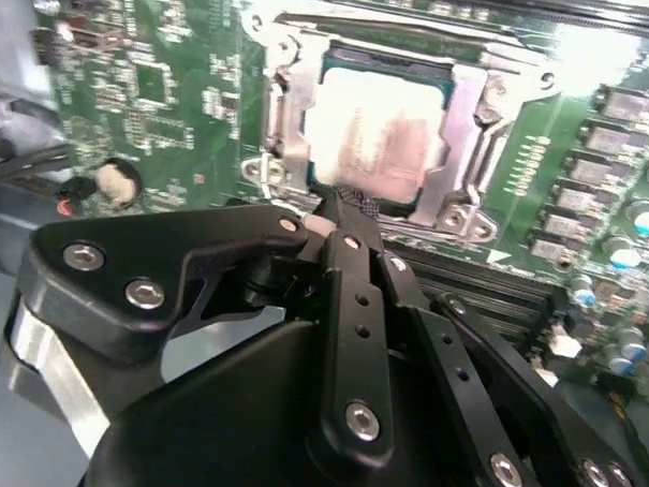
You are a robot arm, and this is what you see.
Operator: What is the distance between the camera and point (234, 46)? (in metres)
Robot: Point (234, 46) lies at roughly 0.148 m from the camera.
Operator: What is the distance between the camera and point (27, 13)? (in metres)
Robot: Point (27, 13) lies at roughly 0.180 m from the camera.
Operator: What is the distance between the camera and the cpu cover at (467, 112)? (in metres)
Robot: The cpu cover at (467, 112) lies at roughly 0.133 m from the camera.
